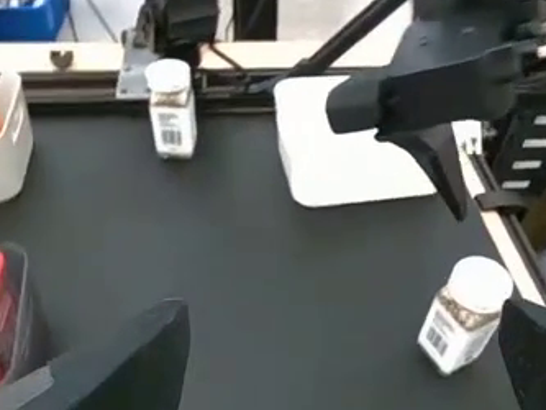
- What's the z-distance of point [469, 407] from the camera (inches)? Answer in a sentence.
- Point [469, 407] appears at a camera distance of 16.9 inches.
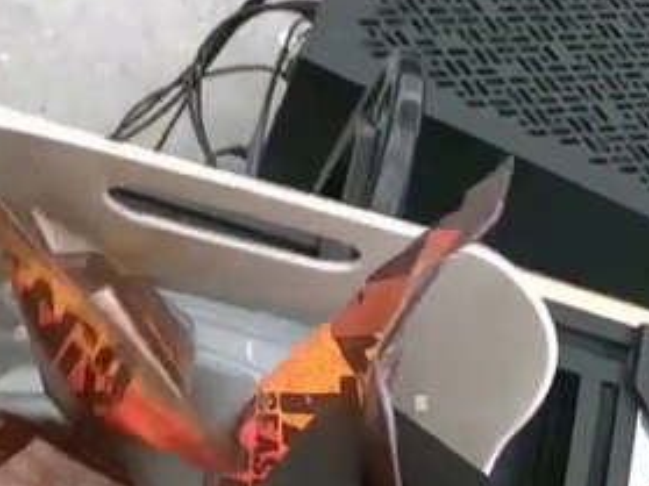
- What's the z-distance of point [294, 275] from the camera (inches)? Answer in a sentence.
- Point [294, 275] appears at a camera distance of 7.1 inches.
